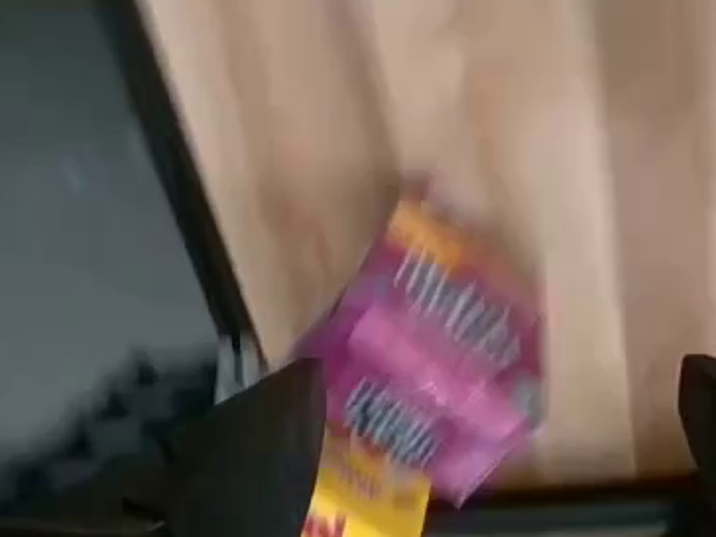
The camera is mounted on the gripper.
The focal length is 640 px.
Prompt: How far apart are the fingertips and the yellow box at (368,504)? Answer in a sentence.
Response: The separation between the fingertips and the yellow box at (368,504) measures 11.9 cm.

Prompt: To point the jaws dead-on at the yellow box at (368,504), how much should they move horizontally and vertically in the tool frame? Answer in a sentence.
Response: The in-plane displacement from the gripper axis to the yellow box at (368,504) amounts to 3.7 cm to the left and 8.8 cm down.

